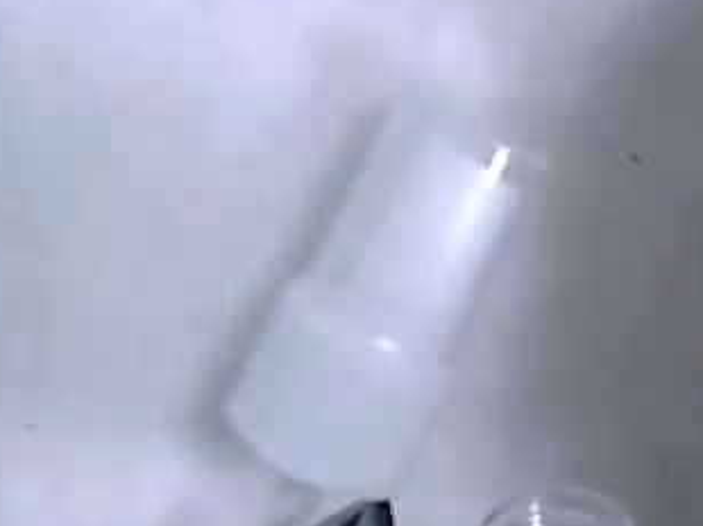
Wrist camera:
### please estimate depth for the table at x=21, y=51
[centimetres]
12.6

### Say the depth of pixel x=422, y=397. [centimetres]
13.3

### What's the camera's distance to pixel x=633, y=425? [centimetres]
13.2

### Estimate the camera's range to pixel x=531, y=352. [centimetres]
13.1

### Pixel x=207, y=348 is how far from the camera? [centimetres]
13.4

